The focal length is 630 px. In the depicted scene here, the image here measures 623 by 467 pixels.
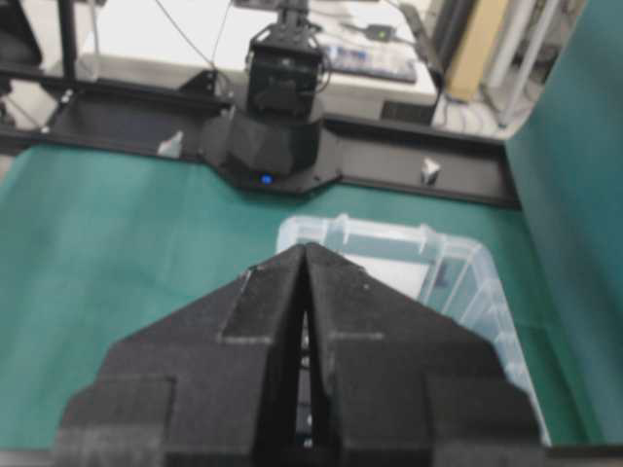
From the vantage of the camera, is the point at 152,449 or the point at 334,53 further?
the point at 334,53

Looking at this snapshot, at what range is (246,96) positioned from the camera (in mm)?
797

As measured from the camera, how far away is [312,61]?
771 mm

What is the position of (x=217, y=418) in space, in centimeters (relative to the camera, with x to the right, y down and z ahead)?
(-1.1, 2.2, 7.8)

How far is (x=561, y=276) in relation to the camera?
73.8 centimetres

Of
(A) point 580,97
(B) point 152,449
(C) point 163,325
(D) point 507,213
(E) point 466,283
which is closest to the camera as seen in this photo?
(B) point 152,449

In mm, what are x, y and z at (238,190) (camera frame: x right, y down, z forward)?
(-91, -69, 832)

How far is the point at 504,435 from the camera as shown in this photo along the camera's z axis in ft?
0.251

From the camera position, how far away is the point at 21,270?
66.6 cm

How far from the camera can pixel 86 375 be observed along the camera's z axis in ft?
1.898

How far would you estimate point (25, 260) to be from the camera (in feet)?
2.226

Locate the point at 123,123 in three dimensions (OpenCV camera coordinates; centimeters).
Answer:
(-26.5, -17.3, 91.0)

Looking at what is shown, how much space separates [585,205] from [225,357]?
0.691 meters

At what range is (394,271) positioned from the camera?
58.2 centimetres

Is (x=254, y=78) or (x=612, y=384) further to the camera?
(x=254, y=78)

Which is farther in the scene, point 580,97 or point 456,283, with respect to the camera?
point 580,97

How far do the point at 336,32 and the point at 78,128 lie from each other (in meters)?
0.647

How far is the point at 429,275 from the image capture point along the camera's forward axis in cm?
58.1

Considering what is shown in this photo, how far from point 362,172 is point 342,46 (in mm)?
465

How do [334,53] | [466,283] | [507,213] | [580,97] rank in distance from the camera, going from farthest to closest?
[334,53] > [507,213] > [580,97] > [466,283]

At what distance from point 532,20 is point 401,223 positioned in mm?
2666

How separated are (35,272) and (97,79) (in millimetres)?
410

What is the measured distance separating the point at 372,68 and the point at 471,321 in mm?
775
